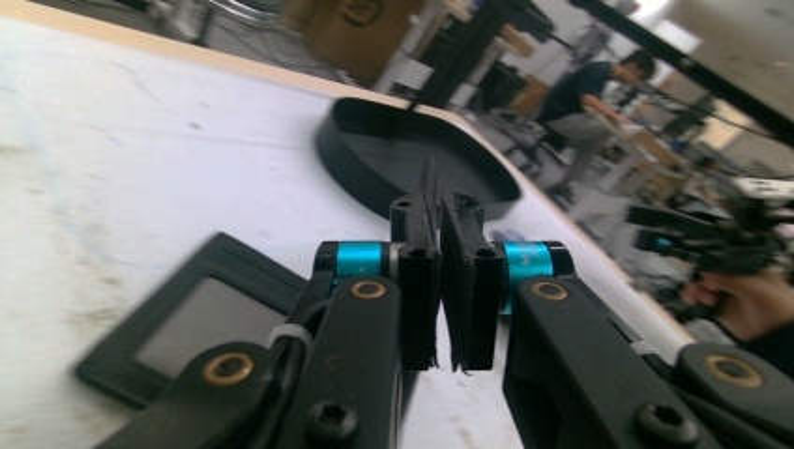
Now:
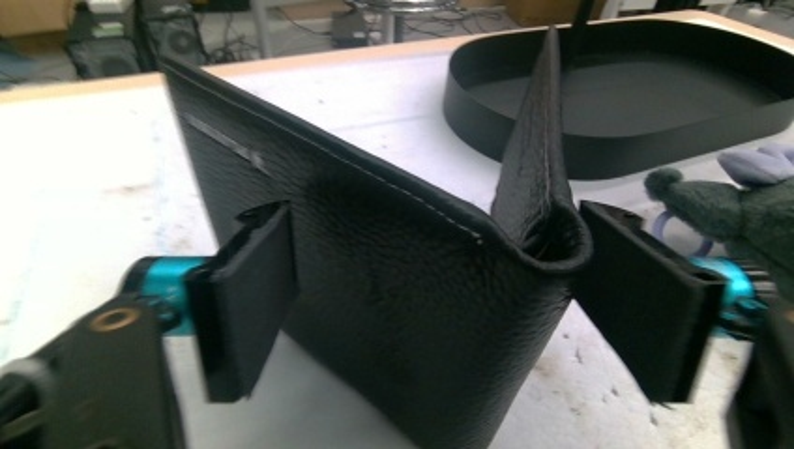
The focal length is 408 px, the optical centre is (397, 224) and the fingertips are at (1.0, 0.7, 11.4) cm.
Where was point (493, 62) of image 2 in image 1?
[353, 119]
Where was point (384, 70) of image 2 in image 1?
[259, 91]
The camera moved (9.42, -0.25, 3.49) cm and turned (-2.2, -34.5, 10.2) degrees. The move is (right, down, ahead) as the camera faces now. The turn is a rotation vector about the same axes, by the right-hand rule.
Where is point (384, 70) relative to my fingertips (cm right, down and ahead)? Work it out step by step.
In image 1: (259, 91)
Lens distortion: small
With the camera's turn undone = (259, 91) rotated by (2.2, 34.5, -10.2) degrees = (488, 82)
Shift in x = 488 - 384 = 104 px
Pixels from centre = 488 - 397 = 91 px
Depth = (focal length * move right - pixels from centre * move ahead) / shift = (408 * 9.42 - 91 * 3.49) / 104 = (3843.36 - 317.59) / 104 = 3525.77 / 104 = 33.9 cm
Right of the camera ≈ -1.0 cm
Down from the camera ≈ -12.9 cm
From the fingertips = (right, down, depth) - fingertips = (-1.0, -12.9, 33.9) - (1.0, 0.7, 11.4) = (-2.0, -13.6, 22.5) cm
Would closing now pinch that exact spot? no
